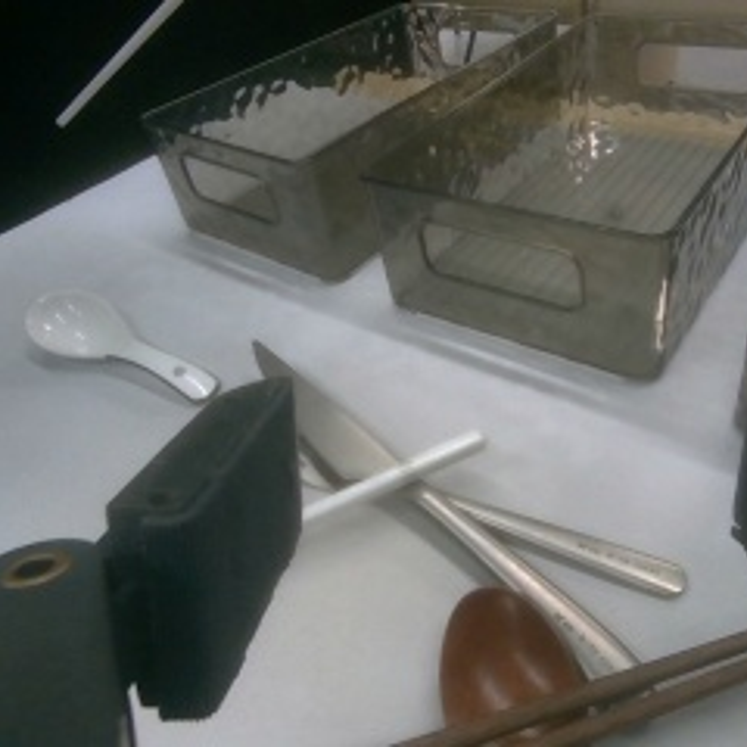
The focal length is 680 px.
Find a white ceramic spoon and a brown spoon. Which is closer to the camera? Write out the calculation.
White ceramic spoon: at (76, 322), depth: about 36.9 cm
Brown spoon: at (505, 661), depth: about 20.0 cm
Compare the depths: 20.0 < 36.9
Closer to the camera: brown spoon
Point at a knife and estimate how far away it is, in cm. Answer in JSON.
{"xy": [350, 455], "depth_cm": 27.6}
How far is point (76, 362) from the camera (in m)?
0.37
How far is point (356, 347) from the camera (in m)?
0.35
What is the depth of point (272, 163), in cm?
35.3
